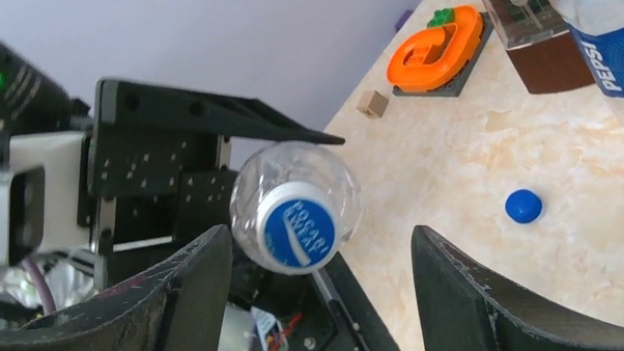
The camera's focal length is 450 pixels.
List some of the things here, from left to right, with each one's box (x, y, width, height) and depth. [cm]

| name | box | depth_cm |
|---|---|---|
| small wooden cube | [357, 90, 32, 28] | 66.4 |
| blue ball | [505, 189, 37, 35] | 40.0 |

